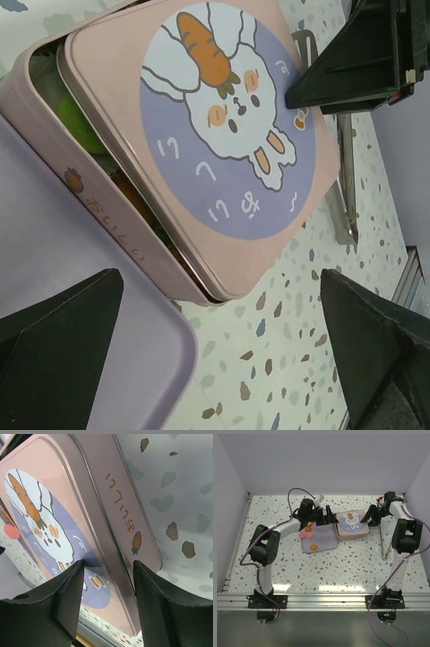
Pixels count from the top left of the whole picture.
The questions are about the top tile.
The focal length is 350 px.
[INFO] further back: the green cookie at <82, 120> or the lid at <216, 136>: the lid
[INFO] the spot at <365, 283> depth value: 523 millimeters
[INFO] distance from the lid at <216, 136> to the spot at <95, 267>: 115 millimeters
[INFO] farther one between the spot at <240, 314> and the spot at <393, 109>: the spot at <393, 109>
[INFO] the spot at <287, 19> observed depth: 412 millimeters
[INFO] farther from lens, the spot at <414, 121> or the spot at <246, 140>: the spot at <414, 121>
